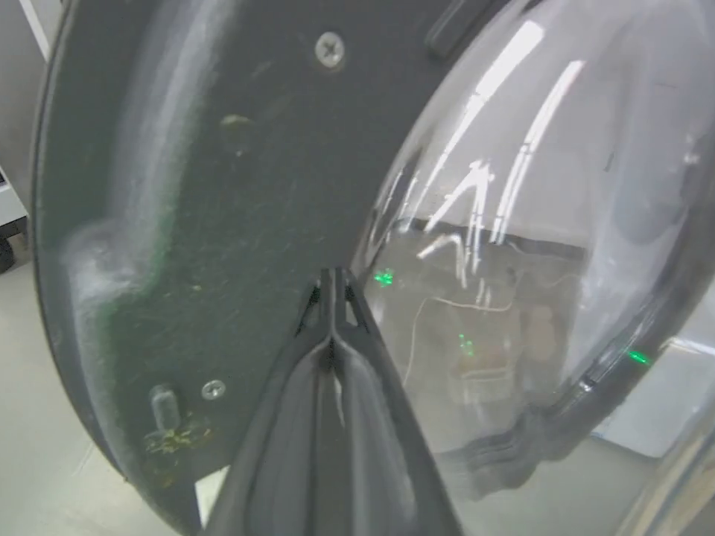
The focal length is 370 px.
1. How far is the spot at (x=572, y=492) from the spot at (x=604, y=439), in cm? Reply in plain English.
Straight-line distance, the spot at (x=572, y=492) to the spot at (x=604, y=439): 10.7 cm.
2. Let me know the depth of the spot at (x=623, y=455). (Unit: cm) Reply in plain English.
From the lens, the spot at (x=623, y=455) is about 56.0 cm away.
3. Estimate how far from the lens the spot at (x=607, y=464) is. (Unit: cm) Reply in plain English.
The estimated depth of the spot at (x=607, y=464) from the camera is 55.4 cm.
